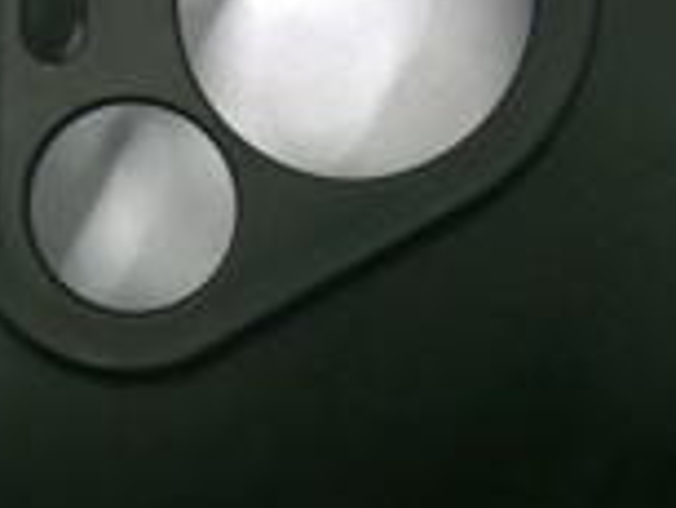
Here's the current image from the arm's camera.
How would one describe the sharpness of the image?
Somewhat soft and blurry

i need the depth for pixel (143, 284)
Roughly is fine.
9 cm

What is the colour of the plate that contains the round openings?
Dark grey or black

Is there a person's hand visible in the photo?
No, no hand is visible in the photo.

